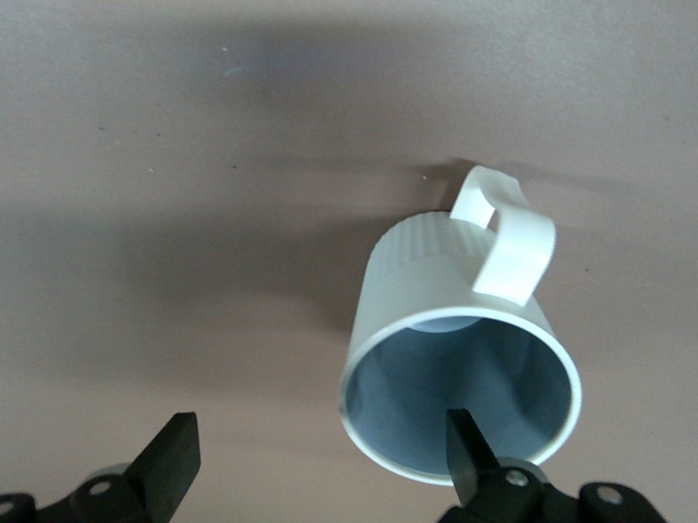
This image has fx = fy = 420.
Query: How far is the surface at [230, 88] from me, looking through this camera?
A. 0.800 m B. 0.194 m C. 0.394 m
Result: B
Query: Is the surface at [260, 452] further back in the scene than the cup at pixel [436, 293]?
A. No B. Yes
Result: B
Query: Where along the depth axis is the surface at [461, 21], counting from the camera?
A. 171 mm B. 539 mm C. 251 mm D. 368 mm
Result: A
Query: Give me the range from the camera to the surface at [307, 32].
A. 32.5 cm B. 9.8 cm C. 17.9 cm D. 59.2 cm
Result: C
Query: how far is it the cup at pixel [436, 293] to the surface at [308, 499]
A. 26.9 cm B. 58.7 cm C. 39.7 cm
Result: A
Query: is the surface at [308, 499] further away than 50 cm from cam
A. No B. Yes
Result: A
